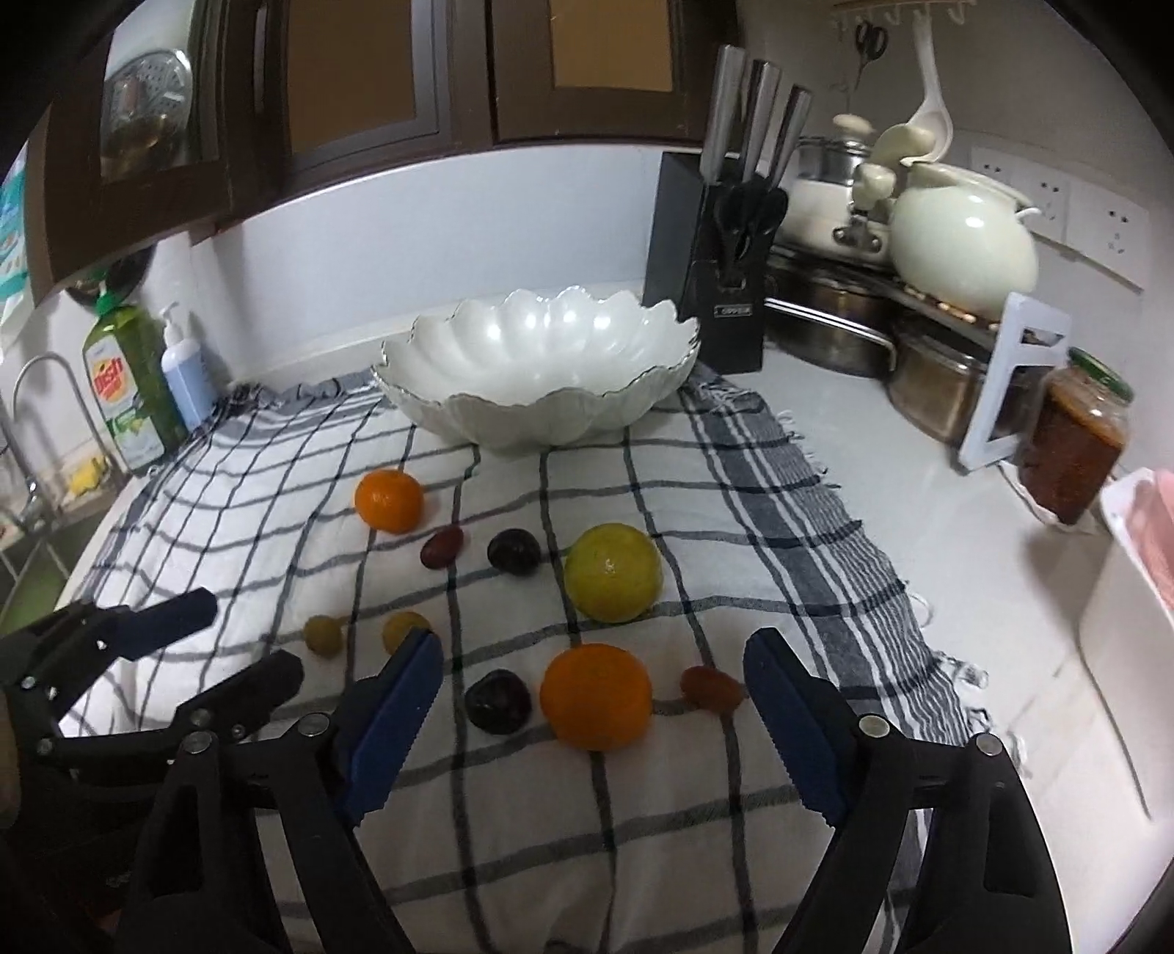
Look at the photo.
Width across the green citrus, please. [inches] Just the number.
Answer:
1.8
Ranking the black knife block and the checked cloth by distance from the camera, which comes out farther?
Answer:
black knife block
Tell which is farther away: the red date or the white scalloped bowl.
Answer:
white scalloped bowl
